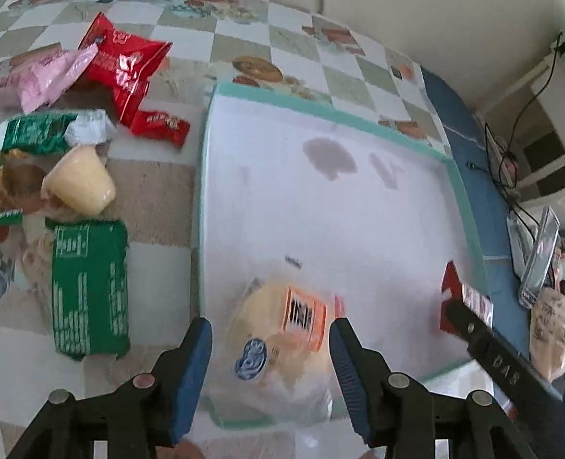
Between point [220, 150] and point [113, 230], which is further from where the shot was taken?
point [220, 150]
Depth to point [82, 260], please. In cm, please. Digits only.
13.0
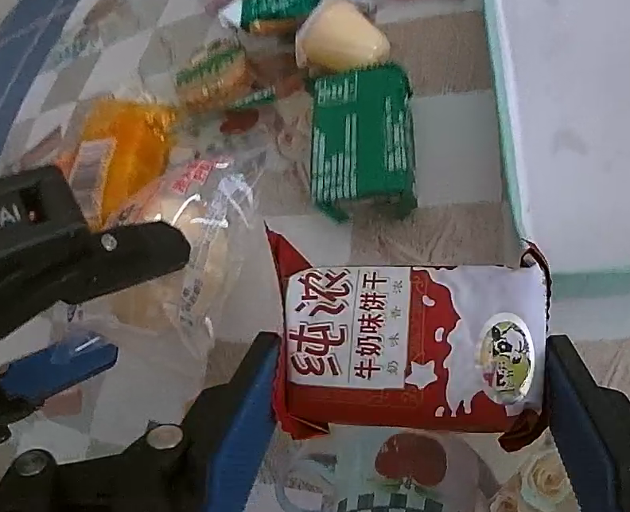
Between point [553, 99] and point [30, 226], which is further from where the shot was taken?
point [553, 99]
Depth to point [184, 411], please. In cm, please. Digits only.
21.9
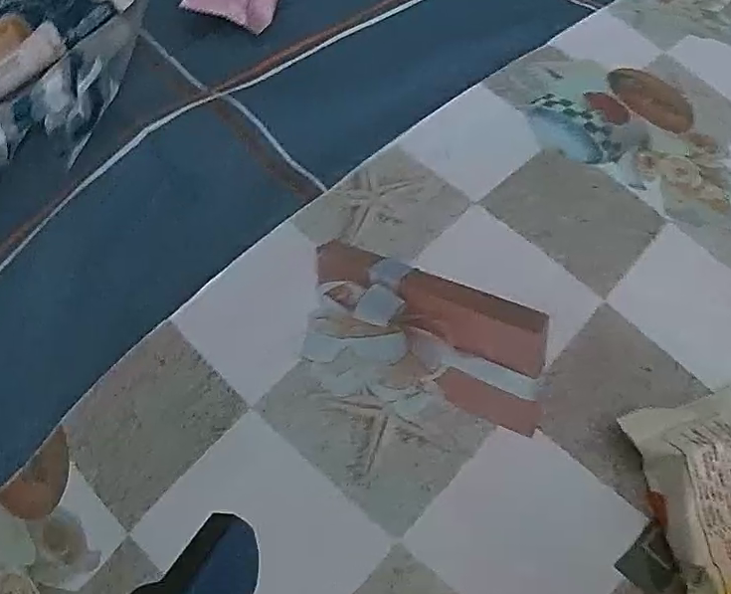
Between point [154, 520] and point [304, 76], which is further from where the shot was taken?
point [304, 76]
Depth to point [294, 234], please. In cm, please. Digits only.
24.4
